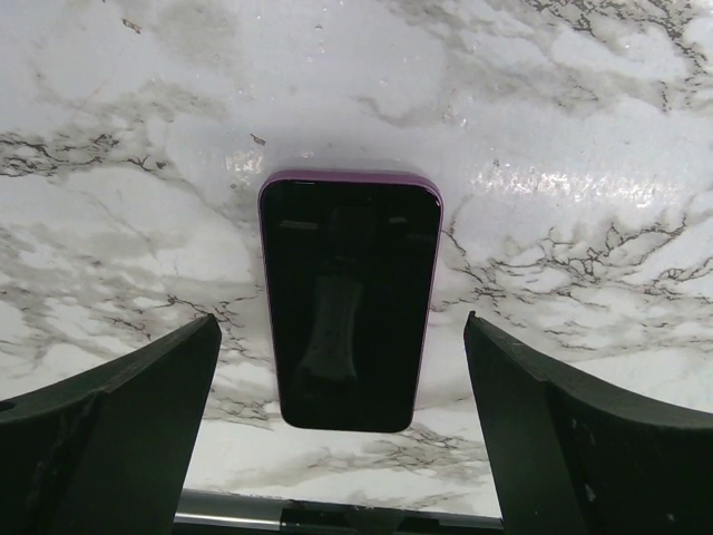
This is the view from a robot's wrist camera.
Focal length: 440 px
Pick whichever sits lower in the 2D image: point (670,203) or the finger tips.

The finger tips

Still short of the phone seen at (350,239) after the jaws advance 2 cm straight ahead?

Yes

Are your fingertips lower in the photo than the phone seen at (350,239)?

Yes

